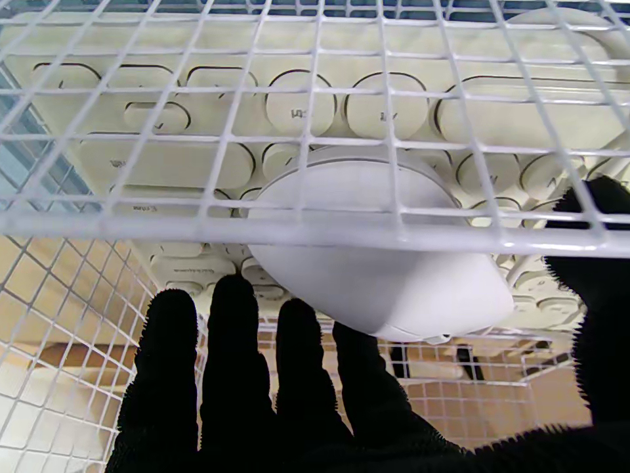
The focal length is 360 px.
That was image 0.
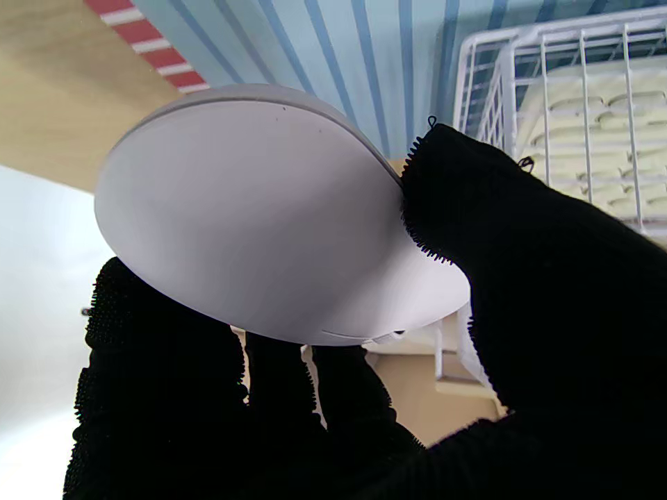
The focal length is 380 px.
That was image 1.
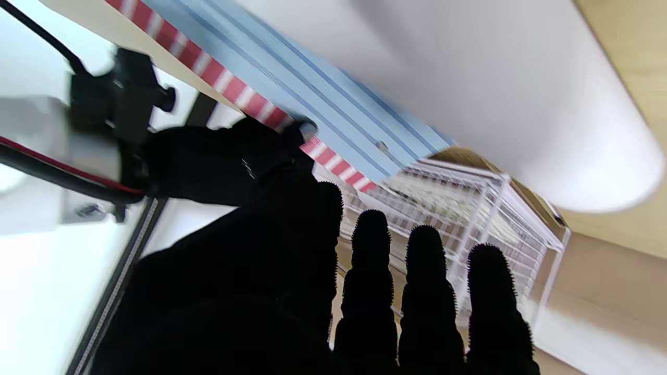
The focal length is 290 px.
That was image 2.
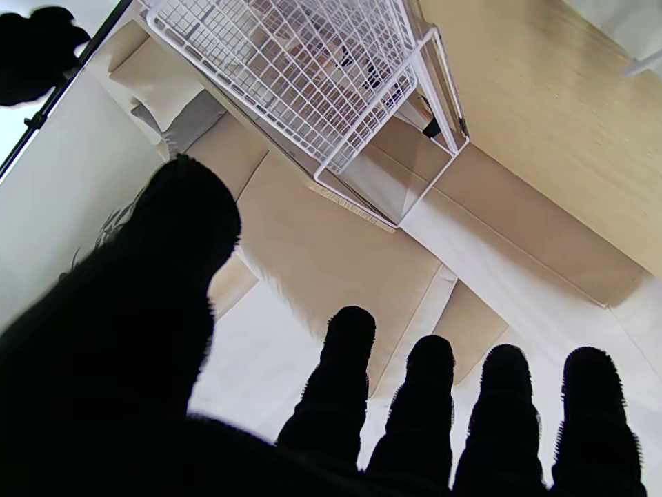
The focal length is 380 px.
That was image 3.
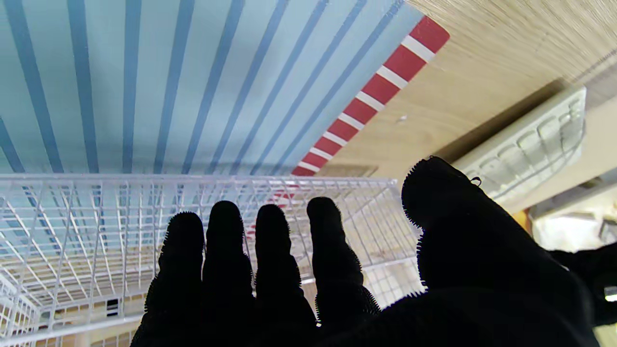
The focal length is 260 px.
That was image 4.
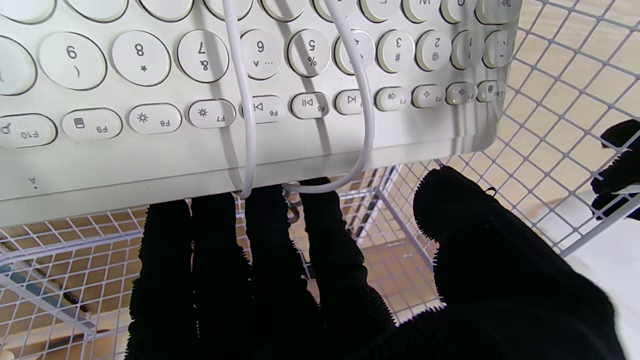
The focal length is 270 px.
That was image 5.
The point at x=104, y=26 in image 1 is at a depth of 16.9 cm.
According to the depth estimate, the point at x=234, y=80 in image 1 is 20.9 cm from the camera.
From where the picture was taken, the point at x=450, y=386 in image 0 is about 41.7 cm away.
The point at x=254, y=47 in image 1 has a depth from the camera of 18.1 cm.
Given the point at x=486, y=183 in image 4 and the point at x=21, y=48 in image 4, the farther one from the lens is the point at x=486, y=183 in image 4.
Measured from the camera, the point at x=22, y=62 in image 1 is 19.6 cm away.
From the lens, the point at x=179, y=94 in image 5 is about 7.6 cm away.
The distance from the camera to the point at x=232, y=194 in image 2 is 22.8 cm.
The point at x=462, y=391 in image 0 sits 41.1 cm from the camera.
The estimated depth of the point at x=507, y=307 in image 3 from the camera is 50.1 cm.
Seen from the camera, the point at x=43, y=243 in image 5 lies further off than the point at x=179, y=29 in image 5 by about 12.2 cm.
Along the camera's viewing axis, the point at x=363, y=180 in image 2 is 31.8 cm out.
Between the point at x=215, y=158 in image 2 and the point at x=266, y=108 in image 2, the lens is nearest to the point at x=215, y=158 in image 2.
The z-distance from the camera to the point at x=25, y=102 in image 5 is 6.6 cm.
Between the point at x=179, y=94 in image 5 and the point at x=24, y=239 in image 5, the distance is 20.5 cm.
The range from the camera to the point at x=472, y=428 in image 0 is 39.2 cm.
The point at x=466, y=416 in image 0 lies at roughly 40.0 cm from the camera.
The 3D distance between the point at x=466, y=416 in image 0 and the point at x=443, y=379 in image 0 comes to 4.6 cm.
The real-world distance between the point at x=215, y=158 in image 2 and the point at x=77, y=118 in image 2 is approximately 8.2 cm.
